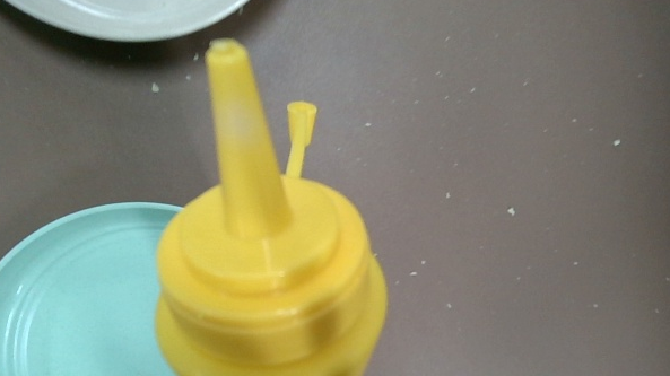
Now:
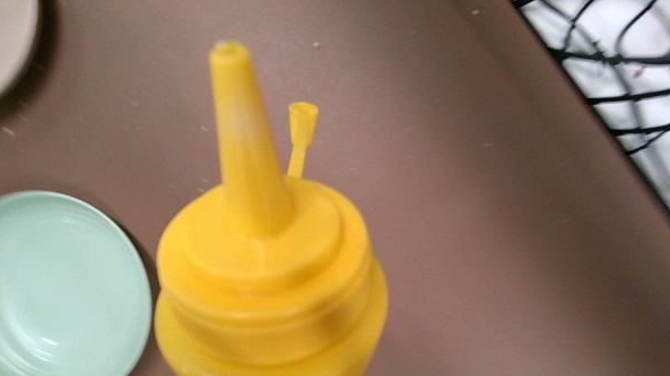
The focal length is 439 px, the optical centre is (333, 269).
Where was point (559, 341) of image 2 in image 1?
out of view
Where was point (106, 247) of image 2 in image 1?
hidden
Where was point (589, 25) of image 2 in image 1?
out of view
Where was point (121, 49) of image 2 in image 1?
[373, 43]
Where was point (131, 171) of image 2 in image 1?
hidden
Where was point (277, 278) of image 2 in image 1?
moved
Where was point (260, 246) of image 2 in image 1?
moved
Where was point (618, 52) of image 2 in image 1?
out of view
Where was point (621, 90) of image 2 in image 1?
out of view
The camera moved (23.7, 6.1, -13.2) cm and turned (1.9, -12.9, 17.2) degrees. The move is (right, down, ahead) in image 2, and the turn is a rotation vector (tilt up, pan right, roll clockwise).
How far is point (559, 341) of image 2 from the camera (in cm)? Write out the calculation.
Same point in image 1: out of view, so can't triangulate
Depth ≈ 40.0 cm
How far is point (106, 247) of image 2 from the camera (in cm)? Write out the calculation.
Same point in image 1: hidden, so can't triangulate
Depth ≈ 40.9 cm
